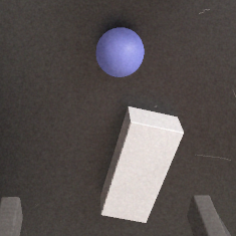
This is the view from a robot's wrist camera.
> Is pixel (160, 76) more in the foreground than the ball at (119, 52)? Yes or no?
No
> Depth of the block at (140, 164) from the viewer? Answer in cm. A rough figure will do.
33 cm or so.
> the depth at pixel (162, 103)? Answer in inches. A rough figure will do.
13 in.
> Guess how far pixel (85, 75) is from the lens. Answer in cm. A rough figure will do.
32 cm from the camera.
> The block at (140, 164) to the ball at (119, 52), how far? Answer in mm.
Around 112 mm.
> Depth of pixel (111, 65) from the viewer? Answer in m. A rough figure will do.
Looks like 0.28 m.
